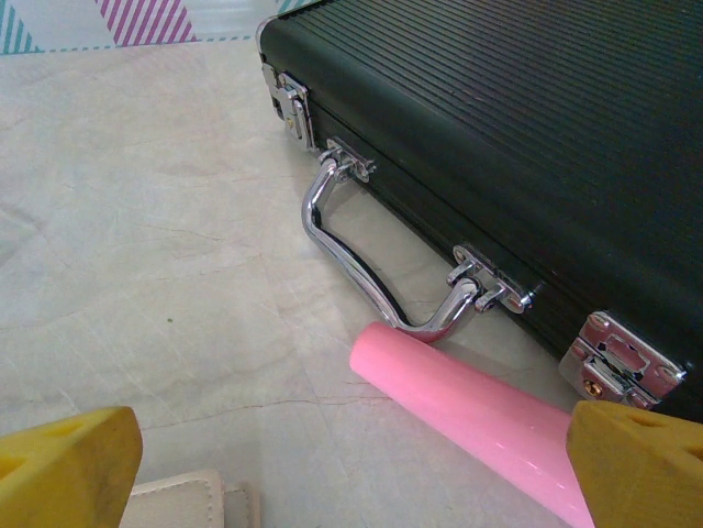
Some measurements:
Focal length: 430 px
Would the camera flash's light be stronger by the time it reached the chrome handle at (368, 264) than at the pink tube at (472, 411)?
no
If a spotlight crossed the photo starting at the right edge, would it light the card holder at (181, 501) after or before lighting the centre?
after
